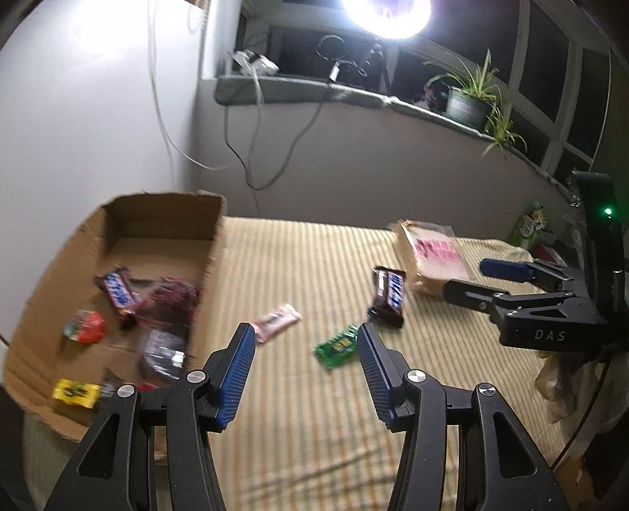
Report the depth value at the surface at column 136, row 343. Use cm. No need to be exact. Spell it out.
seventeen centimetres
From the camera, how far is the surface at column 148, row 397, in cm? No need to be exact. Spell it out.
six centimetres
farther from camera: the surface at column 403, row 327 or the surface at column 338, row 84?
the surface at column 338, row 84
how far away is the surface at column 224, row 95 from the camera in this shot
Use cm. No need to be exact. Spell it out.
forty-eight centimetres
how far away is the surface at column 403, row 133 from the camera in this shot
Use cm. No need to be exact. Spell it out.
fifty-eight centimetres
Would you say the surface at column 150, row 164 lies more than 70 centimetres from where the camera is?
no
